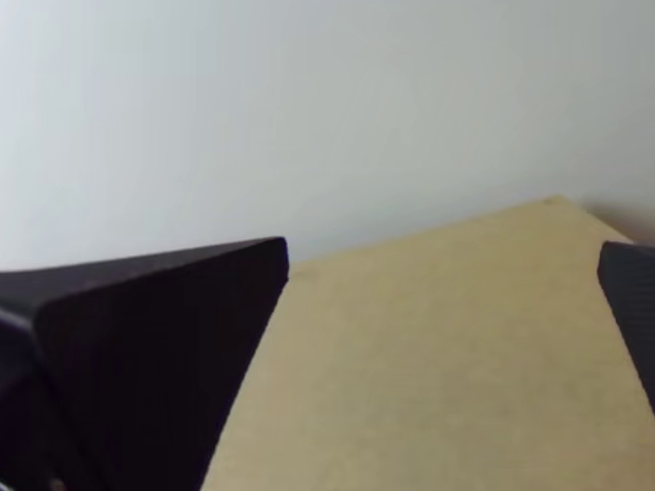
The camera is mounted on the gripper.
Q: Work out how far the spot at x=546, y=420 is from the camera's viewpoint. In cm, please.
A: 25.3
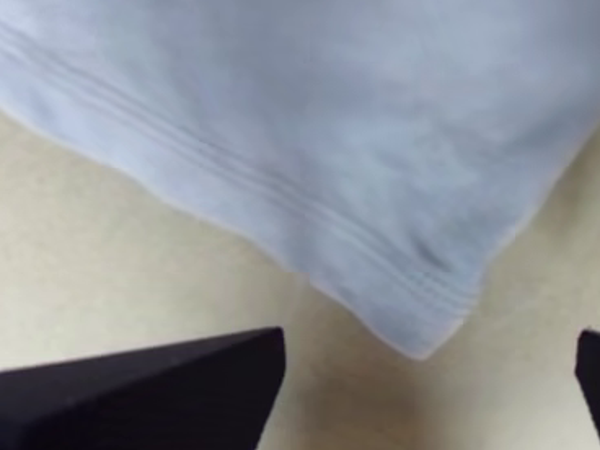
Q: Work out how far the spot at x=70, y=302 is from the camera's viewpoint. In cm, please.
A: 15.3
